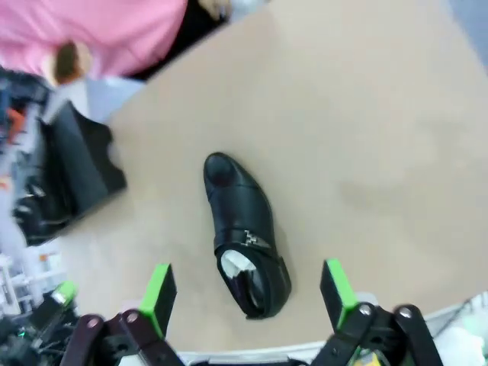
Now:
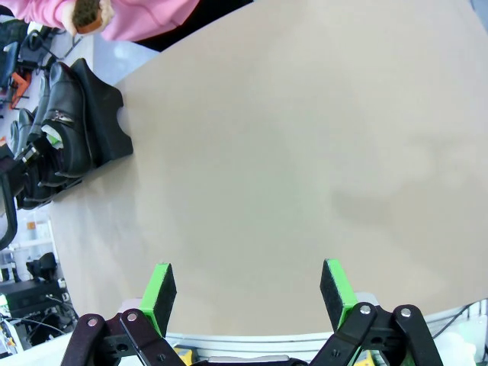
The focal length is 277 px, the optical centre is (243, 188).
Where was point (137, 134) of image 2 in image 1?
[130, 167]
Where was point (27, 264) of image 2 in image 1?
[44, 295]
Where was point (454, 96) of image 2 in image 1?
[428, 94]
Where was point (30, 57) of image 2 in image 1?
[23, 92]
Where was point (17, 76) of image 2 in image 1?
[12, 111]
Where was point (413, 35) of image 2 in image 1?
[380, 37]
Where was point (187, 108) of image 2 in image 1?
[171, 139]
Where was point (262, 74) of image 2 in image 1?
[236, 98]
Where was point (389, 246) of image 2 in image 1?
[376, 253]
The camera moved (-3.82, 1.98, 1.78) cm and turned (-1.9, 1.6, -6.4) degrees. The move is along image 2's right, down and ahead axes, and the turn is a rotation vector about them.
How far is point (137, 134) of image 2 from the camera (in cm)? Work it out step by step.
Match in image 1: (130, 167)
Lens distortion: too large to triangulate
Depth by eye ~ 56.1 cm
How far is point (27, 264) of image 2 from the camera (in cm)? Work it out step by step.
Match in image 1: (44, 295)
Lens distortion: too large to triangulate
Depth by eye ~ 253.7 cm
